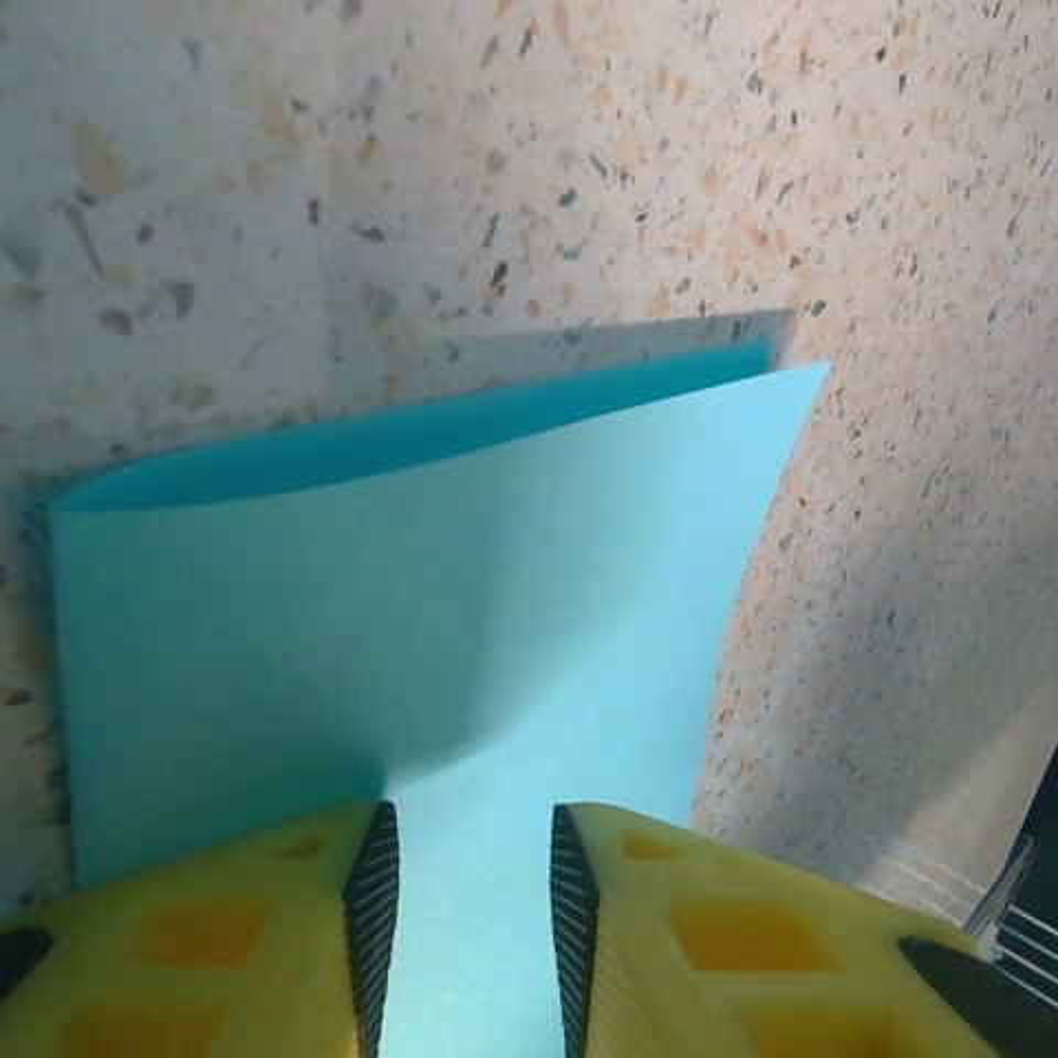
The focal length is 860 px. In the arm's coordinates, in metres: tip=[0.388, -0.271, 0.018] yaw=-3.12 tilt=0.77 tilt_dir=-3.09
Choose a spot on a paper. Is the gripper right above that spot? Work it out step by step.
Paper: pixel (455, 607)
Where the gripper would land: (425, 807)
Error right in the image ≈ 0.005 m
Error up in the image ≈ 0.025 m
Image right, in the arm's axes = (cos(yaw), sin(yaw)) = (cos(-3.12), sin(-3.12)) = (-1.000, -0.022)
Image up, in the arm's axes = (-sin(yaw), cos(yaw)) = (0.022, -1.000)
Move = error right * image right + error up * image up = 0.005 * (-1.000, -0.022) + 0.025 * (0.022, -1.000) = (-0.004, -0.025) m
Target = tip + move = (0.388, -0.271) + (-0.004, -0.025) = (0.384, -0.296) m
Length of the move = sqrt((-0.004)^2 + (-0.025)^2) = 0.025 m
Lined up (within 0.02 m)? 0.025 >= 0.02, so no
